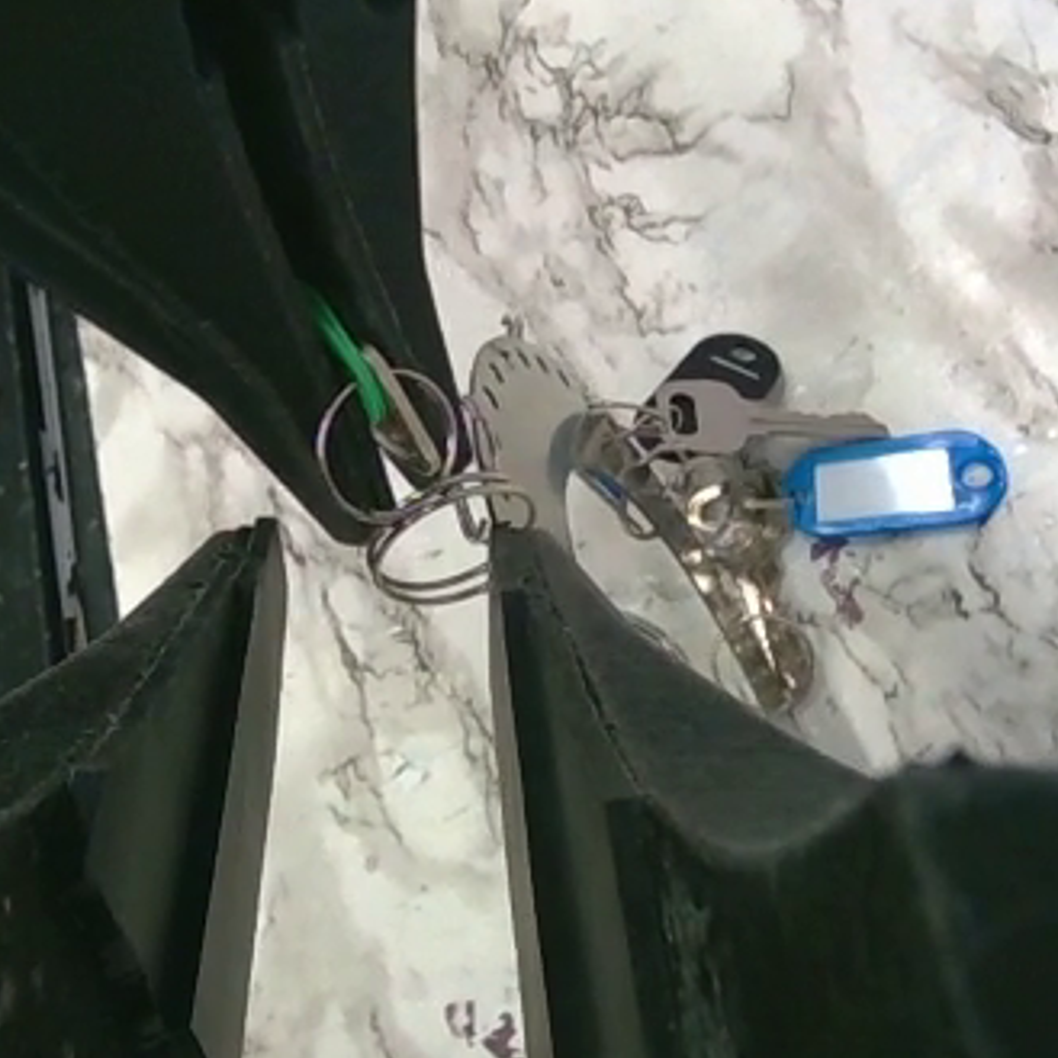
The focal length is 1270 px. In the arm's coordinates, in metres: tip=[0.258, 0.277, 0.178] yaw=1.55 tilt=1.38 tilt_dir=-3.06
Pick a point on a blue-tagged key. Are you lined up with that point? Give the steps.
Blue-tagged key: at (924, 480)
Spot straight below the gripper: (785, 779)
Gap right in the picture: about 0.043 m
Gap up in the picture: about 0.056 m
Picture right, in the arm's axes = (cos(yaw), sin(yaw)) = (cos(1.55), sin(1.55)) = (0.021, 1.000)
Picture up, in the arm's axes = (-sin(yaw), cos(yaw)) = (-1.000, 0.021)
Move = gap right * picture right + gap up * picture up = 0.043 * (0.021, 1.000) + 0.056 * (-1.000, 0.021) = (-0.055, 0.044) m
Target = tip + move = (0.258, 0.277) + (-0.055, 0.044) = (0.203, 0.321) m
Distance to move = sqrt((-0.055)^2 + 0.044^2) = 0.070 m
Lined up (within 0.02 m)? 0.070 >= 0.02, so no
